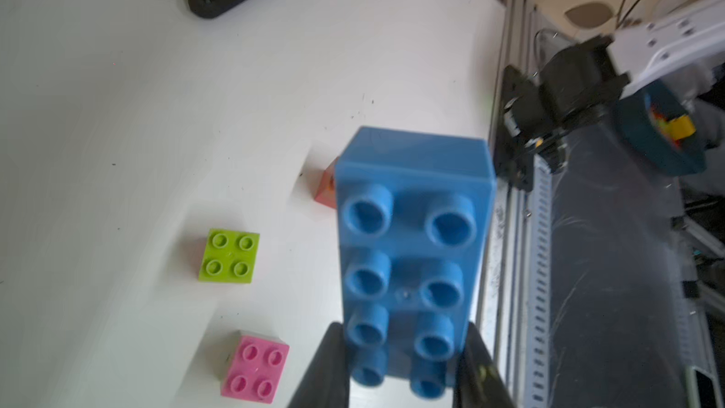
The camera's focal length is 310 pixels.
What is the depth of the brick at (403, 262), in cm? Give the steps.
Real span ≈ 3.2 cm
Edges: (339, 256), (478, 271)
Apparent span = √((478 − 339)² + (271 − 256)²) = 140 px
Depth = focal length × real span ÷ apparent span = 310 × 3.2 ÷ 140 = 7.1 cm
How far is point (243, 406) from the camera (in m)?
0.217
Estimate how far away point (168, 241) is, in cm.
22.4
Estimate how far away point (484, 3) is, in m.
0.537
